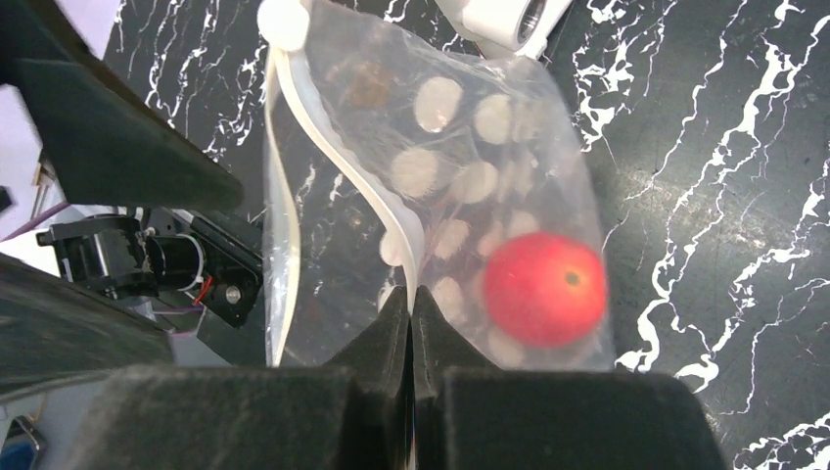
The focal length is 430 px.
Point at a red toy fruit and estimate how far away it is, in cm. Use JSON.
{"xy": [543, 289], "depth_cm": 22.8}
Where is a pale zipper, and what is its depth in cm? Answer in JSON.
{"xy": [401, 230], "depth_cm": 9.8}
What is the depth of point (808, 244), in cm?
29.4
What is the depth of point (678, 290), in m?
0.323
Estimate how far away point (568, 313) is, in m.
0.228
